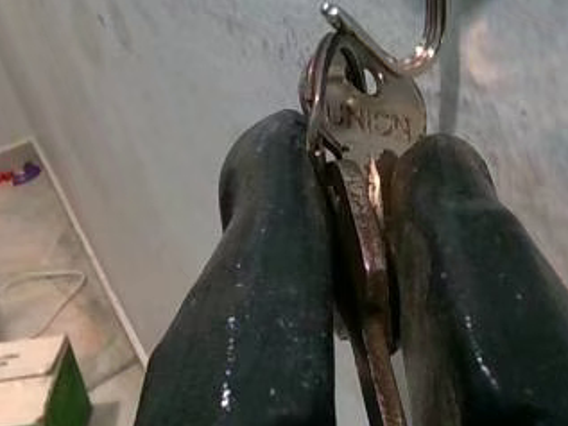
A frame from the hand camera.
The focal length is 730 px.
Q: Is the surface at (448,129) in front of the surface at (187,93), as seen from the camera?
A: yes
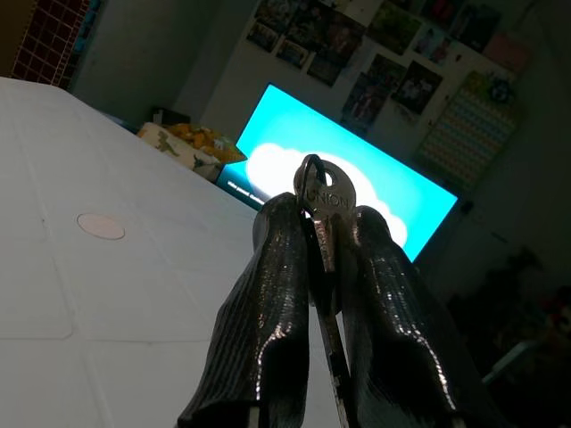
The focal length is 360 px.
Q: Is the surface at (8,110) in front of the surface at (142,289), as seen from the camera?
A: no
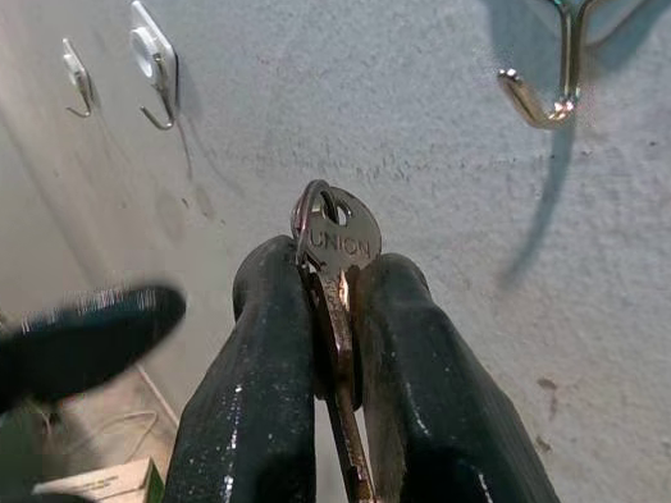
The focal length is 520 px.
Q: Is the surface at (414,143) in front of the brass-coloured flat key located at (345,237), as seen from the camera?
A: no
